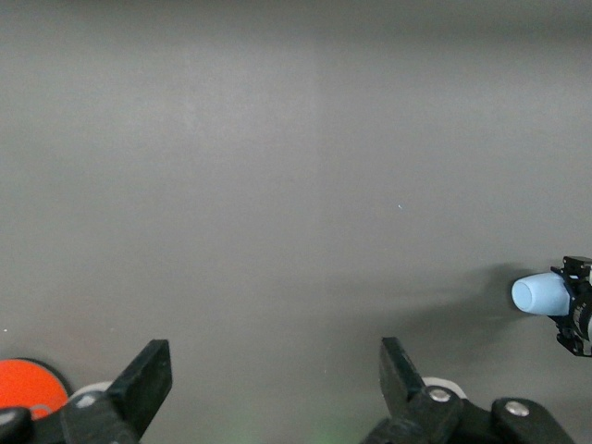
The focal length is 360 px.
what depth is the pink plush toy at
not found
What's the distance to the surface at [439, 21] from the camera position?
approx. 57.3cm
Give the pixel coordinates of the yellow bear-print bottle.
not found
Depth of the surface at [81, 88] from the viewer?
approx. 57.4cm
